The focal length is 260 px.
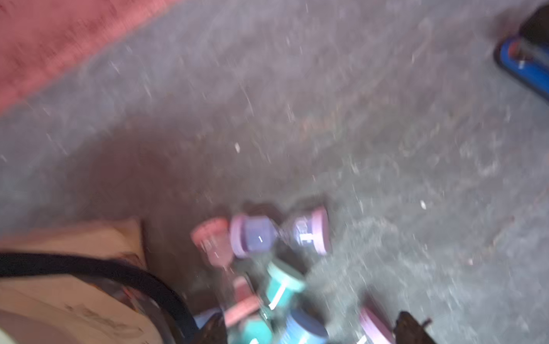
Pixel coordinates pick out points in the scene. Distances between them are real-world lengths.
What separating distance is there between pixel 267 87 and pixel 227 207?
0.519ft

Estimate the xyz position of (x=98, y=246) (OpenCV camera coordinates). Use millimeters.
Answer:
(-183, 74, 298)

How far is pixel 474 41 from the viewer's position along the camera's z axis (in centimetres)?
27.6

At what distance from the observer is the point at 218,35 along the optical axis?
417mm

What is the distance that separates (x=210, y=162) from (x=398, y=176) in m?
0.240

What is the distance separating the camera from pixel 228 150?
0.358m

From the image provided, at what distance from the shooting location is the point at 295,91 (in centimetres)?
34.4

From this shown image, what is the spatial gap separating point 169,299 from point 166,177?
0.623 feet

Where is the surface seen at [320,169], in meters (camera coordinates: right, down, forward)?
(0.057, -0.002, 0.305)

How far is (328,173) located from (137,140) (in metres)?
0.295

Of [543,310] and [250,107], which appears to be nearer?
[543,310]

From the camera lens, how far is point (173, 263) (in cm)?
34.6

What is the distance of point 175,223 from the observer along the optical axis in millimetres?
359

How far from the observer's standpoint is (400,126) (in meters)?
0.283

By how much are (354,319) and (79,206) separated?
16.54 inches

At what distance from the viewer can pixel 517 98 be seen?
9.63 inches

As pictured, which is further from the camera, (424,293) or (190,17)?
(190,17)

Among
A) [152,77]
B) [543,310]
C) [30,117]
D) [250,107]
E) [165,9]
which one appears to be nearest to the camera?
[543,310]

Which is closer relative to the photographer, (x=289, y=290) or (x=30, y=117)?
(x=289, y=290)

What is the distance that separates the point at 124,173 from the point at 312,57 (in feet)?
1.026

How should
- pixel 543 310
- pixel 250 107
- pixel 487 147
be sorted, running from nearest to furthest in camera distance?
pixel 543 310
pixel 487 147
pixel 250 107

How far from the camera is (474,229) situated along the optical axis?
231mm

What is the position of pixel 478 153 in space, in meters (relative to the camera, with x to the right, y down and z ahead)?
(0.213, -0.018, 0.246)
